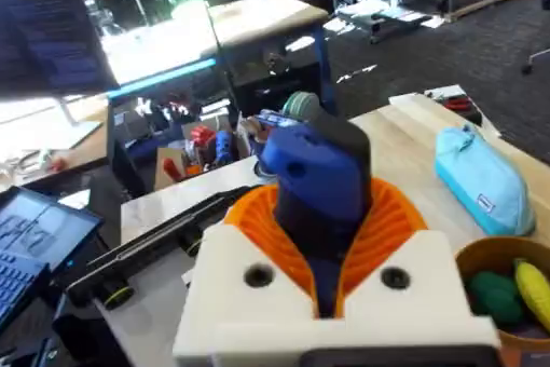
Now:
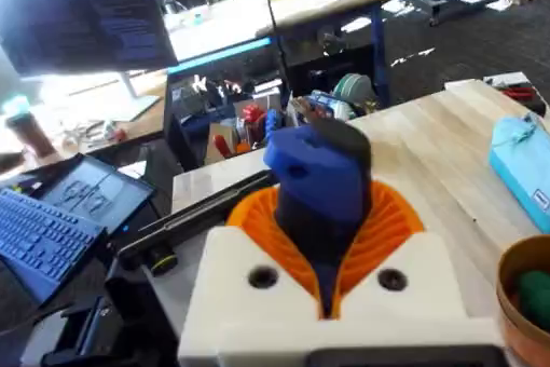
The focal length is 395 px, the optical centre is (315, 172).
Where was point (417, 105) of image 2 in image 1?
[365, 120]
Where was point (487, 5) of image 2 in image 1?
[422, 24]
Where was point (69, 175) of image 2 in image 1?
[2, 210]
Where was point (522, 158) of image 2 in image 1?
[465, 165]
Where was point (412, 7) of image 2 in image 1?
[352, 25]
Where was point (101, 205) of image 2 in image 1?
[42, 240]
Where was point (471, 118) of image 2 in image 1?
[416, 130]
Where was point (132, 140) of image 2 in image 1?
[72, 169]
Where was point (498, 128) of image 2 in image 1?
[441, 139]
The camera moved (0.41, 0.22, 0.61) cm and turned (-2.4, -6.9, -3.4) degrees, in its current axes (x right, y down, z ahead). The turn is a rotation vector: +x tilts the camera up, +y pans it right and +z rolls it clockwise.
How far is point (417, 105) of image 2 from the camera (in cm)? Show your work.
Match in image 1: (365, 120)
Lens distortion: small
Without the rotation = (365, 120) rotated by (2.4, 6.9, 3.4) degrees = (418, 106)
Disparity in x = 418 - 417 = 1 px, too small to triangulate
Depth ~ 106.8 cm
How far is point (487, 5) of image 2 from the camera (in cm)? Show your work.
Match in image 1: (422, 24)
Lens distortion: small
Without the rotation = (422, 24) rotated by (2.4, 6.9, 3.4) degrees = (487, 6)
Disparity in y = 6 - 5 = 1 px, too small to triangulate
Depth ~ 497.8 cm
